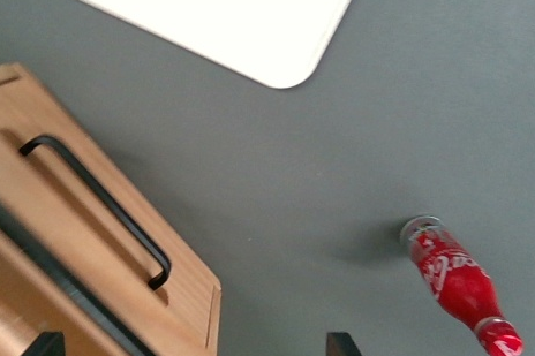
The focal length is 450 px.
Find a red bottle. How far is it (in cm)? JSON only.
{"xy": [460, 286], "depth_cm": 40.4}
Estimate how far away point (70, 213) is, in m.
0.350
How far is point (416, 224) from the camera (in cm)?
51.0
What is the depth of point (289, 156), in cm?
49.6
